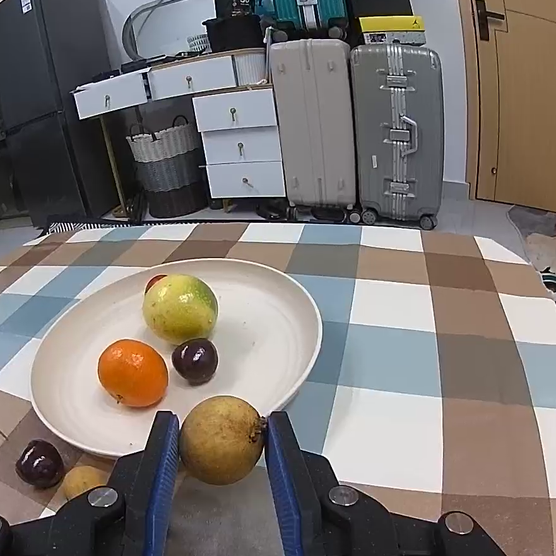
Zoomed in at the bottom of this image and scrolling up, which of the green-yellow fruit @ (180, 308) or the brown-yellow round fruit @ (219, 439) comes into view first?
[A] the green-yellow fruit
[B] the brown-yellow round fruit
B
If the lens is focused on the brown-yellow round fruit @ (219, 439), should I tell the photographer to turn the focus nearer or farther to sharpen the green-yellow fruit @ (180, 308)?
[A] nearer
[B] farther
B
